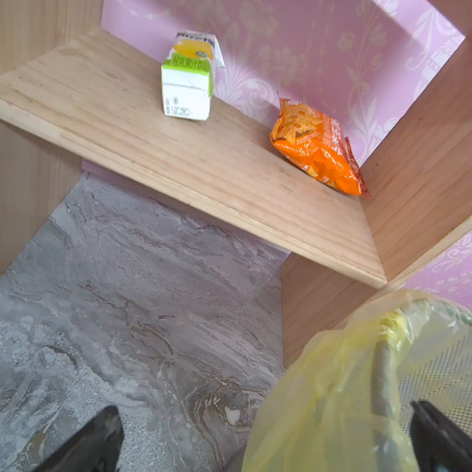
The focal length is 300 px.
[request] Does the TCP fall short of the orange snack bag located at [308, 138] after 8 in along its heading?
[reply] Yes
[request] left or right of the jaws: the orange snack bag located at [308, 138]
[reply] From what I can see, right.
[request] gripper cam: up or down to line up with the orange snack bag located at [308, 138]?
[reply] The answer is up.
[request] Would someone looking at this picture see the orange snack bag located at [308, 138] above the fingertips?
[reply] Yes.
